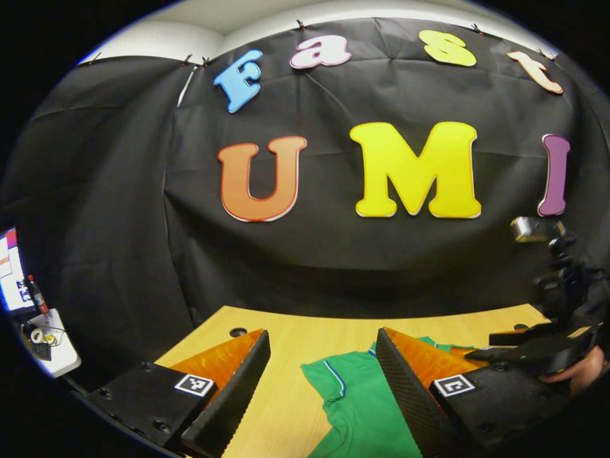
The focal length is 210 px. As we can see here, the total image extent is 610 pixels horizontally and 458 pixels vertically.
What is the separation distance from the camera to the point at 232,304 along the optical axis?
60.6 centimetres

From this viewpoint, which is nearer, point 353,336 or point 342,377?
point 342,377

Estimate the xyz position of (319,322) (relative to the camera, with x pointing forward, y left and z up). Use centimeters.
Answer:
(48.7, -3.9, -28.2)

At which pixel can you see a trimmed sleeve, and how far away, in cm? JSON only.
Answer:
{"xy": [328, 375], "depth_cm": 29.5}

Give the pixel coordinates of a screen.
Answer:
[11, 273]

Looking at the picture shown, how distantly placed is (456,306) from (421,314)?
0.432 feet

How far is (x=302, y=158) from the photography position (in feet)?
1.534

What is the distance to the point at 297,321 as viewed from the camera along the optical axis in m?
0.494

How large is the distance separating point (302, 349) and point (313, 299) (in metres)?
0.187

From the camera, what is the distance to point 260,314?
52.2cm

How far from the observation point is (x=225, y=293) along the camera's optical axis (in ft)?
1.984

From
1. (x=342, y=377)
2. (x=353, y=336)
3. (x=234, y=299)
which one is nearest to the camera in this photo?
(x=342, y=377)

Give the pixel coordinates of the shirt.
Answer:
(363, 407)

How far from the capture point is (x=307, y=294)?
0.549 meters

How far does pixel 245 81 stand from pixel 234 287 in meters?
0.714

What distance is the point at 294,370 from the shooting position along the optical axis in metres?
0.315

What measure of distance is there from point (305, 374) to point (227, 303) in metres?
0.408

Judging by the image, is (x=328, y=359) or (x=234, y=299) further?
(x=234, y=299)

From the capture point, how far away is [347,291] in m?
0.527

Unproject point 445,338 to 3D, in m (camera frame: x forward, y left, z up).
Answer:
(0.327, -0.330, -0.291)
